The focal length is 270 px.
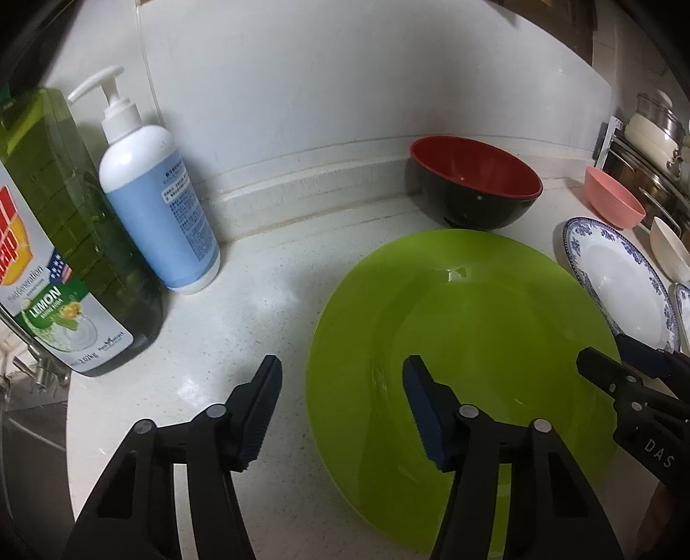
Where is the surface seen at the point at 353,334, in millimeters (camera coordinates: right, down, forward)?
(7, 23, 145)

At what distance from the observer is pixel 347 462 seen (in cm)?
10.1

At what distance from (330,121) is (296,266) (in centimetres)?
13.0

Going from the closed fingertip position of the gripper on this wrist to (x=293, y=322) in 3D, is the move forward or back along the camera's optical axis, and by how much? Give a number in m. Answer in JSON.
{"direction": "forward", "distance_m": 0.041}

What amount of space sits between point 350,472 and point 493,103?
0.36m

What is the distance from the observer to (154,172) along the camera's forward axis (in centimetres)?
11.5

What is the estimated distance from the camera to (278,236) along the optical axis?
0.23m

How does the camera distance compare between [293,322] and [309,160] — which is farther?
[309,160]

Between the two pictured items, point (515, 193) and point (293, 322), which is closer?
point (293, 322)

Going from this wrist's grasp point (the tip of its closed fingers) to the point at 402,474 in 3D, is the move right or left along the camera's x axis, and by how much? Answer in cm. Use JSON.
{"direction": "right", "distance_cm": 2.8}

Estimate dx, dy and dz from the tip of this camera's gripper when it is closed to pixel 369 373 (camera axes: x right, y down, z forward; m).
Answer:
(0.015, 0.007, 0.003)

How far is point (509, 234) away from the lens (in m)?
0.22

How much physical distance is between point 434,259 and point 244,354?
0.472ft

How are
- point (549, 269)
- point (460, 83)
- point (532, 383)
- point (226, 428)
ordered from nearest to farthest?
1. point (226, 428)
2. point (532, 383)
3. point (549, 269)
4. point (460, 83)

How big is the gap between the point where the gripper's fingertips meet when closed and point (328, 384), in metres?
0.01

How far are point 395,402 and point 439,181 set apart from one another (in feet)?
0.49

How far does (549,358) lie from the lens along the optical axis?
0.14 meters

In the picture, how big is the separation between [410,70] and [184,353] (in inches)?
11.77

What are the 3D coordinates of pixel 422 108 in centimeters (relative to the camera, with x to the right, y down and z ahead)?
(7.9, -18.0, 20.4)

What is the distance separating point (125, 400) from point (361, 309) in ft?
0.61

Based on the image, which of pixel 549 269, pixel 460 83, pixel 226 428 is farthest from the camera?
pixel 460 83

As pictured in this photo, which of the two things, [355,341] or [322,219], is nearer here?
[355,341]

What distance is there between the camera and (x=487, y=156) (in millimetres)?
215

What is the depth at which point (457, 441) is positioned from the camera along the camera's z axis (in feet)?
0.22

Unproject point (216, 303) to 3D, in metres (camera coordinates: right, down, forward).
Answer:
(-0.095, 0.008, 0.187)

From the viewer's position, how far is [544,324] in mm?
149

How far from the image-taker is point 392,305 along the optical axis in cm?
16.1
